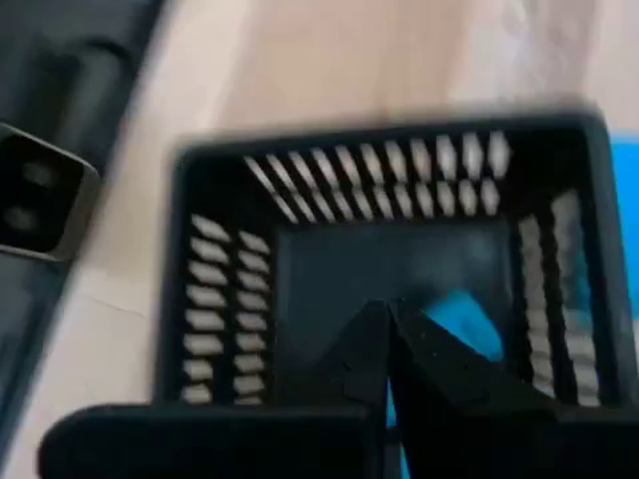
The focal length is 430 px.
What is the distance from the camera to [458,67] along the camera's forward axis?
160 millimetres

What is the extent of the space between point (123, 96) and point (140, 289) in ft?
0.293

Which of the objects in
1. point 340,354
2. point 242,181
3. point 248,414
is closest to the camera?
point 248,414

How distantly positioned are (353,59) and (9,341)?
190 millimetres

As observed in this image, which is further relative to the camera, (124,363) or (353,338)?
(124,363)

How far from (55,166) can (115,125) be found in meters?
0.042

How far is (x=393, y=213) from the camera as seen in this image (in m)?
0.154

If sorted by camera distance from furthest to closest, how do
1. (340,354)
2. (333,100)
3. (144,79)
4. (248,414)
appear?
(144,79)
(333,100)
(340,354)
(248,414)

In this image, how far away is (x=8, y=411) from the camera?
187 millimetres

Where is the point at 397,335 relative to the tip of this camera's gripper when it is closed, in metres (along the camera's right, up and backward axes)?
(-0.001, 0.000, 0.022)

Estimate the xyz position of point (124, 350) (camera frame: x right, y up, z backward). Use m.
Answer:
(-0.079, -0.045, -0.179)

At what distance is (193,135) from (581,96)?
0.152m

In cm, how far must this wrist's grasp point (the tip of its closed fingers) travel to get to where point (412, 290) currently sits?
4.7

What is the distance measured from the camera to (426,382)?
0.226 ft

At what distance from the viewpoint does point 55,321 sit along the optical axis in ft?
0.622

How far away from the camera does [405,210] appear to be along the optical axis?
0.507 ft

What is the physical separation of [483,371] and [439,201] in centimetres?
8.8

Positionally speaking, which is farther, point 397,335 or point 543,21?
point 543,21

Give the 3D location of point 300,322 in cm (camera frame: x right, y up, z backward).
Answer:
(-0.7, -3.1, -16.1)

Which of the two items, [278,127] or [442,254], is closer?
[442,254]

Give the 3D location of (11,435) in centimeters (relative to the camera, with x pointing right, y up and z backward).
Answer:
(-12.9, -8.2, -18.5)

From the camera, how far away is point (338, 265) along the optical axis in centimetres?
16.1

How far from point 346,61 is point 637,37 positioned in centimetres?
10.4

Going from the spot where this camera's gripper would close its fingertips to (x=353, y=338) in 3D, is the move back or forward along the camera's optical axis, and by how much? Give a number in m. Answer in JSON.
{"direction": "back", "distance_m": 0.028}

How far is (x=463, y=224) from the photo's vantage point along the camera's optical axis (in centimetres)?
15.1

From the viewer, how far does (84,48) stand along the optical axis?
0.208 meters

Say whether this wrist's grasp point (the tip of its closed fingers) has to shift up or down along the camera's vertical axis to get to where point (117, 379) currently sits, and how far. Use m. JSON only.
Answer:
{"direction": "down", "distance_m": 0.038}
